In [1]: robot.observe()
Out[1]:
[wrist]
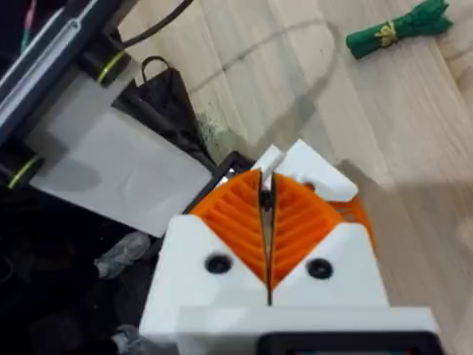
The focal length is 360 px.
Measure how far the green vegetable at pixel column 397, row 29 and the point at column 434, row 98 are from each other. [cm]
7.9 centimeters.
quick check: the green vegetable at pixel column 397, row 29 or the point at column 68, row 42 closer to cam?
The point at column 68, row 42.
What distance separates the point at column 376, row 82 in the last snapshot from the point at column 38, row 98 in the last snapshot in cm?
32.9 centimeters.
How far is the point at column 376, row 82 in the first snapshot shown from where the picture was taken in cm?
37.8 centimeters.
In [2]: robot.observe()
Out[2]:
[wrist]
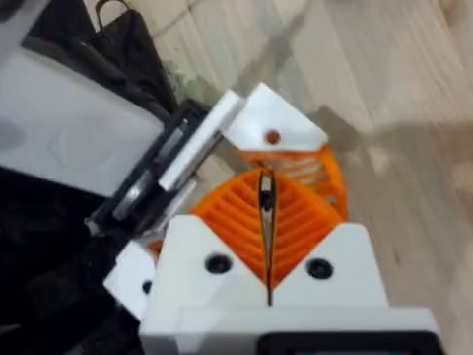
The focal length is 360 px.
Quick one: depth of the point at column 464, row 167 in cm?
32.0 centimeters.
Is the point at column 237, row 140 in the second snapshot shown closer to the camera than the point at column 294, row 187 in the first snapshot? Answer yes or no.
No.
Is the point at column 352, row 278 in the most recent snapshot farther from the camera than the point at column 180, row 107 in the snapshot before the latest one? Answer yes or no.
No.
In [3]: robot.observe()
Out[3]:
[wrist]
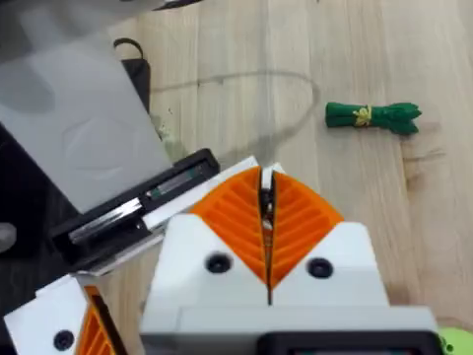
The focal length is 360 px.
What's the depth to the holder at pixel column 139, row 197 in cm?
20.3 centimeters.
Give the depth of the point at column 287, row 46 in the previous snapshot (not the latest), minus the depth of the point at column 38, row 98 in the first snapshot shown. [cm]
21.4 centimeters.
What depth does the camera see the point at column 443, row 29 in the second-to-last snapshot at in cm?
31.1 centimeters.
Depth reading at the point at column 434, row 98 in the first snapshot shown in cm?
35.4 centimeters.
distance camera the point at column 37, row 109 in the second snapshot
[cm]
17.3 centimeters.
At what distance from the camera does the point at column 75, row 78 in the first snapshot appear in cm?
17.1 centimeters.
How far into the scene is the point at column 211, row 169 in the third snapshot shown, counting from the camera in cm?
20.8 centimeters.
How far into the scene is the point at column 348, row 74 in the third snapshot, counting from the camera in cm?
41.3 centimeters.
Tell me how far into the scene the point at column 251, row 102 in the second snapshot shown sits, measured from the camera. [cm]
21.4 centimeters.
